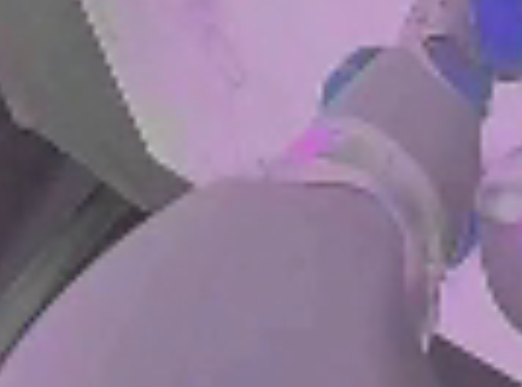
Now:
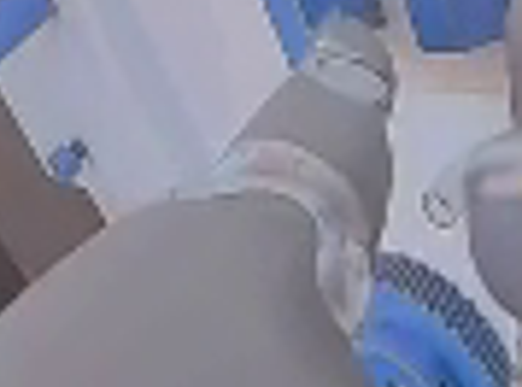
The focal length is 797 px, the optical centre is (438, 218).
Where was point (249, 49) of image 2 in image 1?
out of view
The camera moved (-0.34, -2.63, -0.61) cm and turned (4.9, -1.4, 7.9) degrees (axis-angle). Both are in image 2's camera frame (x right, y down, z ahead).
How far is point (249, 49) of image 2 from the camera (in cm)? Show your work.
Same point in image 1: out of view, so can't triangulate
Depth: about 20.7 cm
